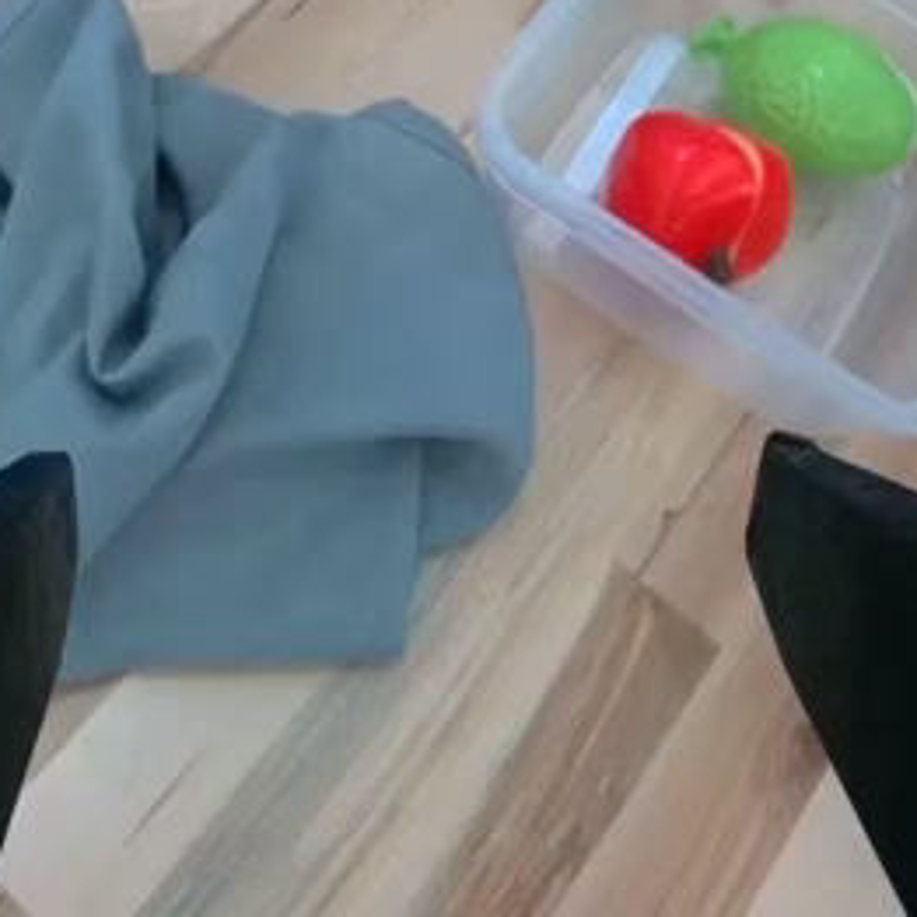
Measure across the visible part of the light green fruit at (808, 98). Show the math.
Actual span ≈ 5.4 cm
Edge pixels: (808, 19), (808, 169)
Apparent span = 169 − 19 = 150 px
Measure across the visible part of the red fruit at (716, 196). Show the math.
Actual span ≈ 6.0 cm
Edge pixels: (628, 137), (782, 240)
Apparent span = √((782 − 628)² + (240 − 137)²) = 185 px
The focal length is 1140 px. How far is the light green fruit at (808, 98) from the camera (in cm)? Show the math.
Distance from the camera = focal length × actual span ÷ apparent span = 1140 × 5.4 ÷ 150 = 41.0 cm
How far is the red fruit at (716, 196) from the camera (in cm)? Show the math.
Distance from the camera = focal length × actual span ÷ apparent span = 1140 × 6.0 ÷ 185 = 37.0 cm
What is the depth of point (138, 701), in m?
0.320
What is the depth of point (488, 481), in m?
0.333
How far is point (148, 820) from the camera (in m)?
0.308
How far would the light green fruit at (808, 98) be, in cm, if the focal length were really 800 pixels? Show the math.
Distance from the camera = focal length × actual span ÷ apparent span = 800 × 5.4 ÷ 150 = 28.8 cm
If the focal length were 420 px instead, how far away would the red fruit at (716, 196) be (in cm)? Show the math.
Distance from the camera = focal length × actual span ÷ apparent span = 420 × 6.0 ÷ 185 = 13.6 cm
